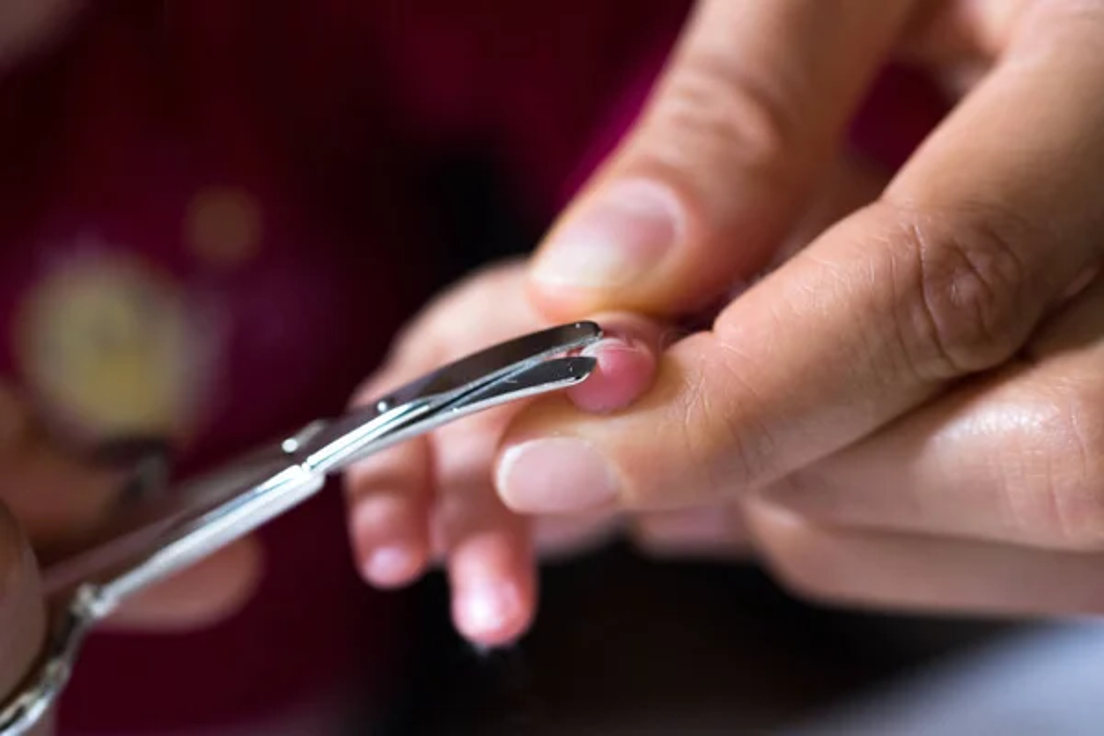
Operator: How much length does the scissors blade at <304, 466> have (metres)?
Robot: 0.056 m
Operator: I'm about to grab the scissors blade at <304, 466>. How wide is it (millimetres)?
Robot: 5 mm
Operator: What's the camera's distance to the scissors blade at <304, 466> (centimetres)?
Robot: 15.9 cm
